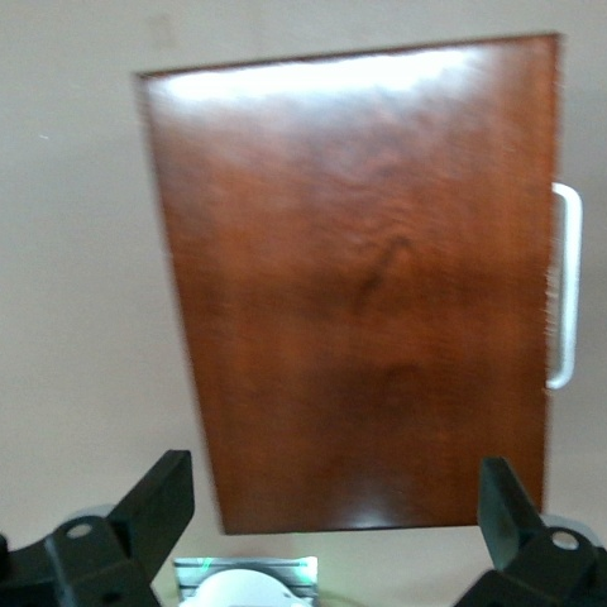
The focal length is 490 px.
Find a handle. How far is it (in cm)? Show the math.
Location: (565, 285)
Edge pixels: (561, 387), (568, 186)
Apparent size = sqrt((568 - 561)^2 + (387 - 186)^2) = 201 px
Real size: about 22.7 cm
Distance = focal length * real size / apparent size = 490 * 22.7 / 201 = 55.3 cm
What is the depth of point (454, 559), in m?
0.644
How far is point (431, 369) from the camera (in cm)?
34.6
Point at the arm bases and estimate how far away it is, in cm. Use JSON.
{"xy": [249, 589], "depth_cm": 60.9}
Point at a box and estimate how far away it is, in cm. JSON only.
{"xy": [361, 290], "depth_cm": 33.0}
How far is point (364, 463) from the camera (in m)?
0.372
